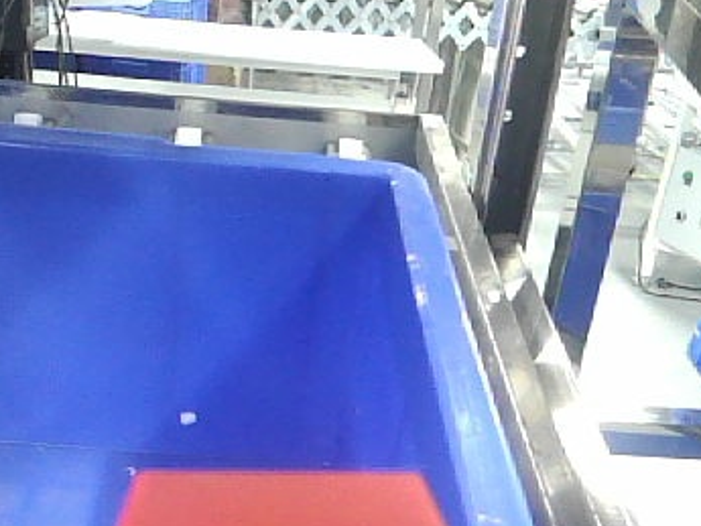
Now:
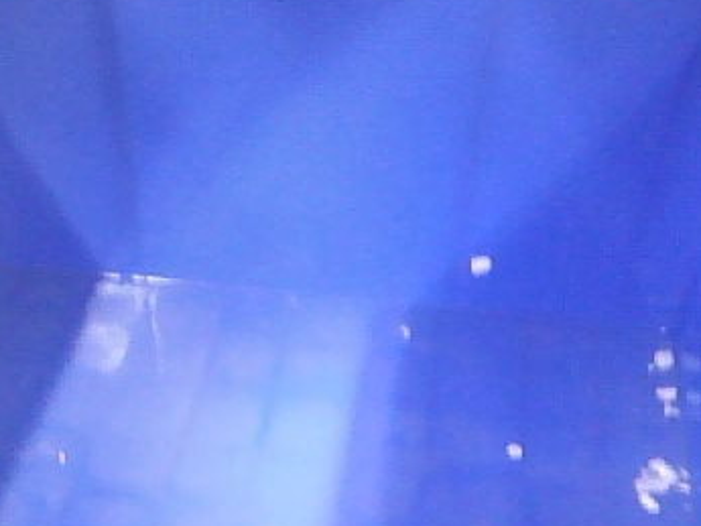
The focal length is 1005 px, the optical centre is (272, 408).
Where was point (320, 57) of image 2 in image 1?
[51, 266]
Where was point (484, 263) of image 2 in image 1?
[190, 416]
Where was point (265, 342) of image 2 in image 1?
[15, 483]
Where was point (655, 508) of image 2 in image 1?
out of view
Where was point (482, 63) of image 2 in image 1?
[172, 273]
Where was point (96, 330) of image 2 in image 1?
out of view
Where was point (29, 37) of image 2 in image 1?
out of view
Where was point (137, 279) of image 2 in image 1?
out of view
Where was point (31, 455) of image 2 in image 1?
out of view
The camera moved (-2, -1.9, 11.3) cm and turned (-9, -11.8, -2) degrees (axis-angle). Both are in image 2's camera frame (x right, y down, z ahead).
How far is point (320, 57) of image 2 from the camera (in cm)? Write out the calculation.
Same point in image 1: (51, 266)
Lens distortion: small
Without the rotation = (51, 266) rotated by (9, 11.8, 2) degrees = (266, 101)
Shift in x = 266 - 320 = -54 px
Pixels from centre = 266 - 272 = -6 px
Depth = (focal length · move right - pixels from centre · move ahead) / shift = (1005 · (-2) - (-6) · 11.3) / (-54) = (-2010 - (-67.8)) / (-54) = -1942.2 / (-54) = 36.0 cm
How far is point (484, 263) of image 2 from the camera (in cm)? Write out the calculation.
Same point in image 1: (190, 416)
Lens distortion: small
Without the rotation = (190, 416) rotated by (9, 11.8, 2) degrees = (401, 257)
Shift in x = 401 - 484 = -83 px
Pixels from centre = 401 - 272 = 129 px
Depth = (focal length · move right - pixels from centre · move ahead) / shift = (1005 · (-2) - 129 · 11.3) / (-83) = (-2010 - 1457.7) / (-83) = -3467.7 / (-83) = 41.8 cm
